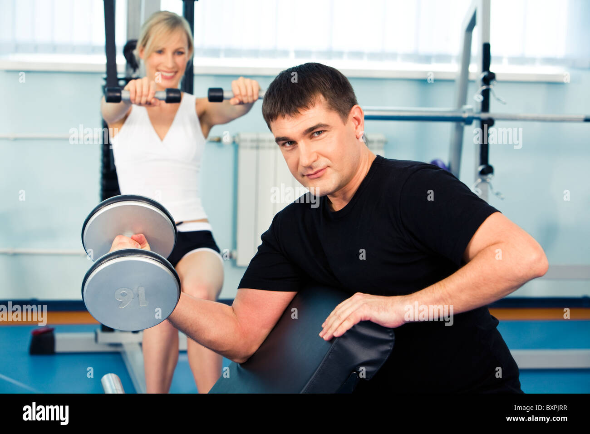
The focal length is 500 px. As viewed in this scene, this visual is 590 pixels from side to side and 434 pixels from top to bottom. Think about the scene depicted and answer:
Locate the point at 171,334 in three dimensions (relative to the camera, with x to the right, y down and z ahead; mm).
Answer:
(-419, 398, 1701)

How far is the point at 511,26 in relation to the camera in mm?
3363

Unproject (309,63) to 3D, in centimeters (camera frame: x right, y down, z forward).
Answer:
(4, -36, 119)

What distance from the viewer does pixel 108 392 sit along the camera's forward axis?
3.89ft

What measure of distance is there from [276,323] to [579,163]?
3059mm

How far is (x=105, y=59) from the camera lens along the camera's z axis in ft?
10.9

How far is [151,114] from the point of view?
196 centimetres

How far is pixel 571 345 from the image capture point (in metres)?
2.84

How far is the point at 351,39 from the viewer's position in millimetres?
3309

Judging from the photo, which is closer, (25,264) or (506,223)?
(506,223)

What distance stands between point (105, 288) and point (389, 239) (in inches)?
22.1

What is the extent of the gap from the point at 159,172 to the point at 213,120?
0.32 m

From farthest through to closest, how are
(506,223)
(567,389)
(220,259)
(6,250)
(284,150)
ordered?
1. (6,250)
2. (567,389)
3. (220,259)
4. (284,150)
5. (506,223)

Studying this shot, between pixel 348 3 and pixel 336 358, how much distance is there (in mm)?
2919

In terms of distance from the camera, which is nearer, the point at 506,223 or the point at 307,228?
the point at 506,223

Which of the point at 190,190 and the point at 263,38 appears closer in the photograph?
the point at 190,190

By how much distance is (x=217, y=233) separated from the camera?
130 inches

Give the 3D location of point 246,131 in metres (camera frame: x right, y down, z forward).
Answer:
(-0.31, -0.55, 3.23)

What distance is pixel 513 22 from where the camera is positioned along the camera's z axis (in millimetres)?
3357

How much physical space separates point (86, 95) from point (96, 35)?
382mm

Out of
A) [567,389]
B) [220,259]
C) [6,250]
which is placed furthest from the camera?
[6,250]

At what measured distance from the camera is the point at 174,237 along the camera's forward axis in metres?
1.13
